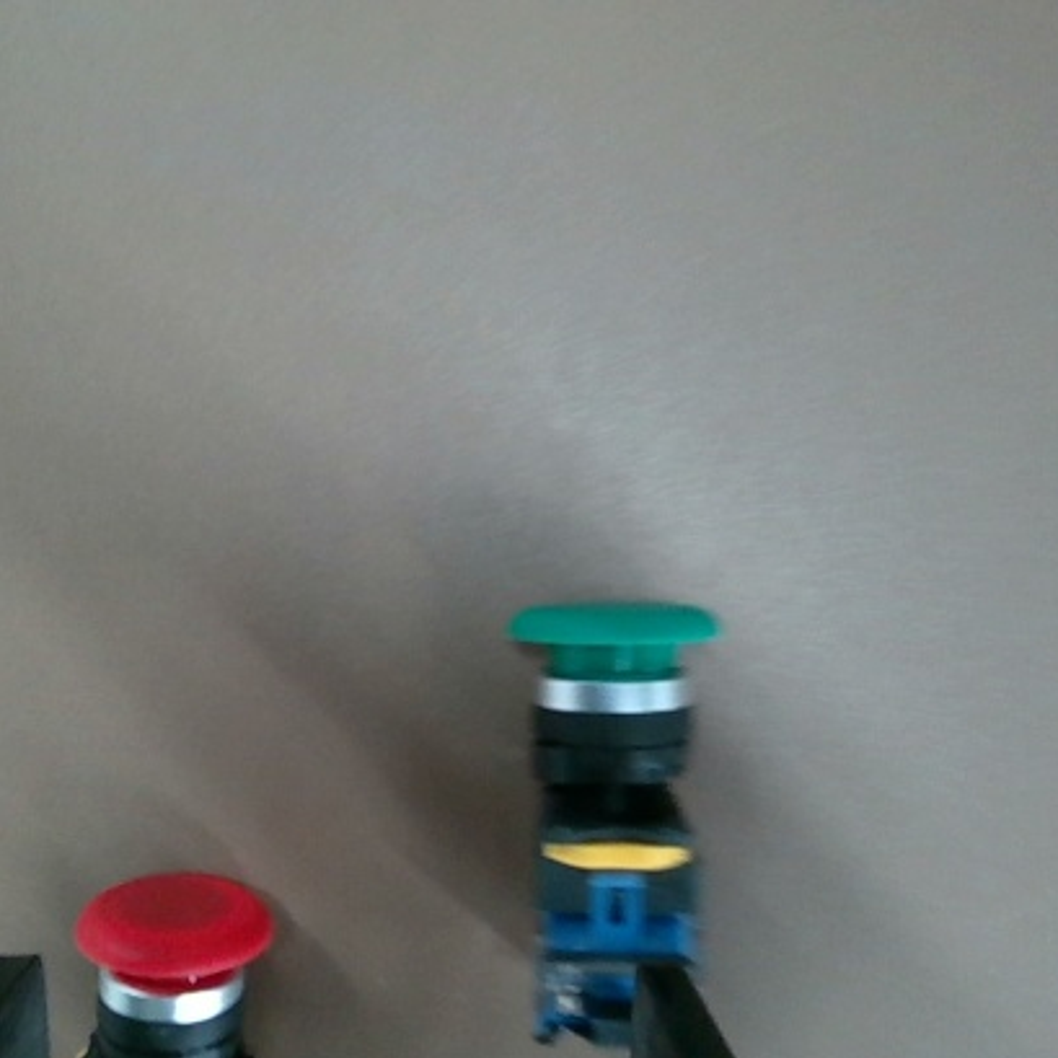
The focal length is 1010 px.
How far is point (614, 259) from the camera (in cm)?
19.9
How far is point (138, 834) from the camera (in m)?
0.222
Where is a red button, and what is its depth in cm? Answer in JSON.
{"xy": [169, 932], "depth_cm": 19.4}
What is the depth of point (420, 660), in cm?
21.0
